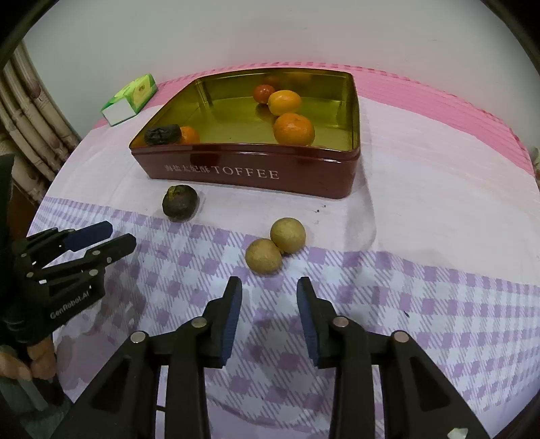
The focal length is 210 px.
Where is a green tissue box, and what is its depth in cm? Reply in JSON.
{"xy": [126, 104], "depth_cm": 31.6}
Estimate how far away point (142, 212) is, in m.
0.20
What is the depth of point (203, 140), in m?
0.23
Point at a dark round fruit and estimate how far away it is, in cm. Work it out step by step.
Pixel: (181, 200)
Endpoints: (171, 220), (188, 185)
Size in pixels = √((188 - 171)² + (220 - 185)²) = 39 px
Actual size ≈ 3.4 cm
Depth = focal length × actual size / size in pixels = 210 × 3.4 / 39 = 18.3 cm
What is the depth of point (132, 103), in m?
0.32
